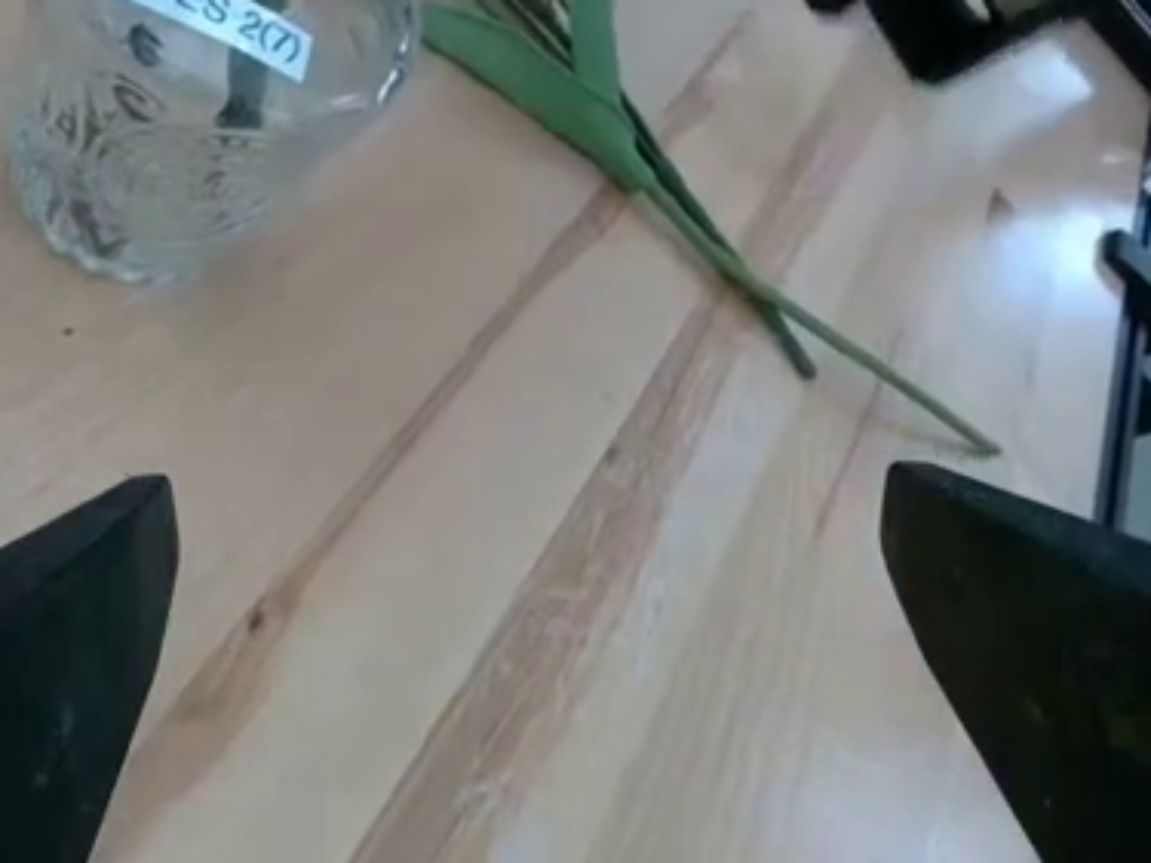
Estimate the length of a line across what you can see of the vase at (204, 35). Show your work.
Physical size ≈ 6.2 cm
Edges: (41, 21), (411, 53)
Apparent size = √((411 - 41)² + (53 - 21)²) = 371 px
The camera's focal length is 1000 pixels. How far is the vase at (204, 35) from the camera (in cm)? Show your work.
Distance = focal length · physical size / apparent size = 1000 · 6.2 / 371 = 16.7 cm
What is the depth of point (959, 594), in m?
0.093
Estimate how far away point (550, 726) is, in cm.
22.9
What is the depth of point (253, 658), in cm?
20.1
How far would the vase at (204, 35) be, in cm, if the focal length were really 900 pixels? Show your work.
Distance = focal length · physical size / apparent size = 900 · 6.2 / 371 = 15.0 cm
